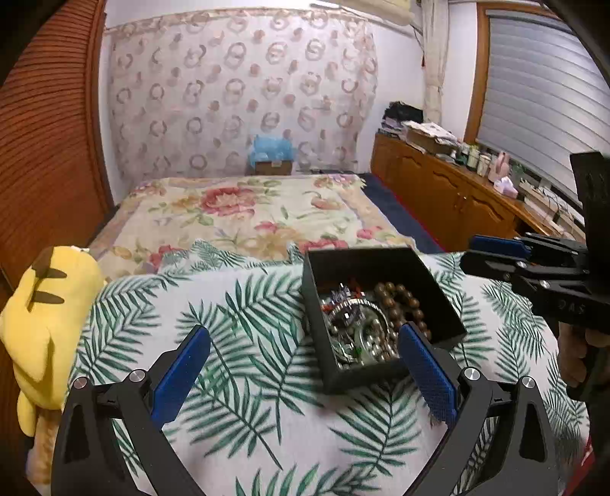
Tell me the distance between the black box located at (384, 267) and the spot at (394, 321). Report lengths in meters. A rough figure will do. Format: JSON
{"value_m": 0.07}
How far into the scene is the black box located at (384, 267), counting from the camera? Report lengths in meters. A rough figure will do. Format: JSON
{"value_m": 0.26}
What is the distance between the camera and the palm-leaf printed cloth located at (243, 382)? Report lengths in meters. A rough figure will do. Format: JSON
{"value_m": 0.18}
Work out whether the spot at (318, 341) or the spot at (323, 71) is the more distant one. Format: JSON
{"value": "spot at (323, 71)"}
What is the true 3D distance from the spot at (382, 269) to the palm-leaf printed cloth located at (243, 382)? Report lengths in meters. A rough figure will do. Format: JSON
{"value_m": 0.19}
